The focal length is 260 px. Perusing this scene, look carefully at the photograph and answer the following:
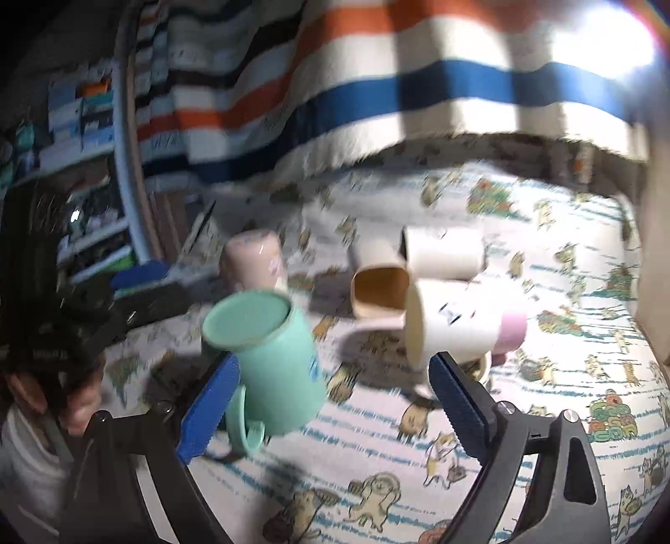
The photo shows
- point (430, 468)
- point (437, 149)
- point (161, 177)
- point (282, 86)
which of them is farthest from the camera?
point (161, 177)

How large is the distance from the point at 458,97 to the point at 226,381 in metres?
0.376

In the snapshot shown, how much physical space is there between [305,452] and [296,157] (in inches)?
14.75

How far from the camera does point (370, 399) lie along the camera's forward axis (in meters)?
0.199

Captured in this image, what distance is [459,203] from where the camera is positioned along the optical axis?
1.183 feet

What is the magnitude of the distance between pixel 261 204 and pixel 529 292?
0.551m

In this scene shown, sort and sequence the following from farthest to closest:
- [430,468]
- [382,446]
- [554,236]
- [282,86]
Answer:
1. [282,86]
2. [554,236]
3. [382,446]
4. [430,468]

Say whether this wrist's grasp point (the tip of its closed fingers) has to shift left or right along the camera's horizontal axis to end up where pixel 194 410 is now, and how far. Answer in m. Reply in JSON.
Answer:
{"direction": "left", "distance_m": 0.048}

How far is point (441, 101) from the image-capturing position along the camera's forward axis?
26.1cm

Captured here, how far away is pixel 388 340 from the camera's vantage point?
263mm

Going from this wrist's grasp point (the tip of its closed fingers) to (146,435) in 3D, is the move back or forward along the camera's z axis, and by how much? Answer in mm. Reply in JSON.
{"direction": "back", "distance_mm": 78}

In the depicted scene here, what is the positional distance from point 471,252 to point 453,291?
0.156m

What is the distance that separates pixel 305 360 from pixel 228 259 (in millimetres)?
207

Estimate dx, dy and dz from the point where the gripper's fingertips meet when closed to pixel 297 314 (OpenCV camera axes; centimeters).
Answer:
(-2.7, -1.5, 4.4)

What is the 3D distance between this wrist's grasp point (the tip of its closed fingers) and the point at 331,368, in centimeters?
11.7

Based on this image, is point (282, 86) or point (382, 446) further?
point (282, 86)

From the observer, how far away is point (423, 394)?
0.636 ft

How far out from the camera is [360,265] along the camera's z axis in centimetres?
27.8

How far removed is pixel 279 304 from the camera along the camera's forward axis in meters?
0.183

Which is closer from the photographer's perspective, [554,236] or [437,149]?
[554,236]

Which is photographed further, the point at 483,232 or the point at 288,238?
the point at 288,238

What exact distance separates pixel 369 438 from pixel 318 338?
13.3cm

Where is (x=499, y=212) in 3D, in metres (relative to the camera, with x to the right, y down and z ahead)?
(0.257, -0.110, 0.332)

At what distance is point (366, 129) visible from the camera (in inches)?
11.96

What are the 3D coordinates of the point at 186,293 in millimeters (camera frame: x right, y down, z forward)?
(-84, 6, 128)

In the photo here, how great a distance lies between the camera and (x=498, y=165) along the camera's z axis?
1.223ft

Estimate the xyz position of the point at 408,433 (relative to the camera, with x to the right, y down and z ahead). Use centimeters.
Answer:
(5.5, 11.3, 16.3)
